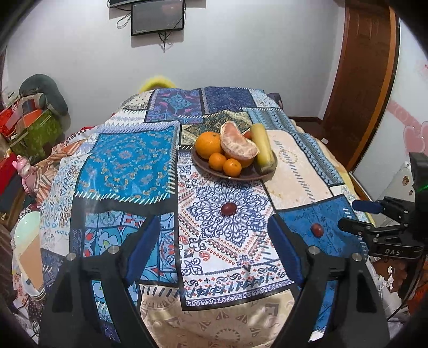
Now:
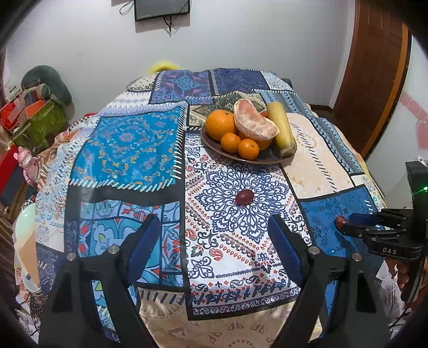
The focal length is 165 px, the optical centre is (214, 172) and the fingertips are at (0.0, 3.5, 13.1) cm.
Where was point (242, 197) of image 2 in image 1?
[226, 208]
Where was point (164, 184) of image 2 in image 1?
[160, 198]
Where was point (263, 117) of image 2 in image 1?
[246, 139]
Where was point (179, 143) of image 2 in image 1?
[172, 162]
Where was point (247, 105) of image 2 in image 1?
[232, 128]
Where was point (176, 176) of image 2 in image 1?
[171, 191]
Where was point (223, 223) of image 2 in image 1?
[210, 230]
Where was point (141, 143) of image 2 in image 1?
[138, 160]
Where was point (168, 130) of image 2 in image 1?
[163, 149]
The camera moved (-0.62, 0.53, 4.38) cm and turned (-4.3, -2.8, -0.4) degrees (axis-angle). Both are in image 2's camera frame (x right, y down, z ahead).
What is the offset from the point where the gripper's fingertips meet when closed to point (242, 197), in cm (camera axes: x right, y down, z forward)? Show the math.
In image 1: (226, 208)
Lens distortion: small
Without the rotation = (226, 208) rotated by (4.3, 2.8, 0.4) degrees = (234, 195)
Disparity in x = 234 − 242 = -8 px, too small to triangulate
Depth ≈ 22.4 cm
Right of the camera = (x − centre x) × depth ÷ focal length = (242 − 214) × 22.4 ÷ 165 = 3.8 cm
Down from the camera = (y − centre y) × depth ÷ focal length = (197 − 172) × 22.4 ÷ 165 = 3.4 cm
Offset = (right, down, depth) − fingertips = (3.8, 3.4, 22.4) − (0.0, 3.5, 13.1) = (3.8, -0.1, 9.3) cm
Between the fingers? no
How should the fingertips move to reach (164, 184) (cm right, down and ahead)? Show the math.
In image 1: (160, 198)
Lens distortion: small
Without the rotation = (160, 198) rotated by (4.3, 2.8, 0.4) degrees = (169, 185)
Disparity in x = 169 − 164 = 5 px, too small to triangulate
Depth ≈ 24.4 cm
Right of the camera ≈ -7.7 cm
Down from the camera ≈ 1.8 cm
Offset = (right, down, depth) − fingertips = (-7.7, 1.8, 24.4) − (0.0, 3.5, 13.1) = (-7.7, -1.7, 11.3) cm
Between the fingers? no
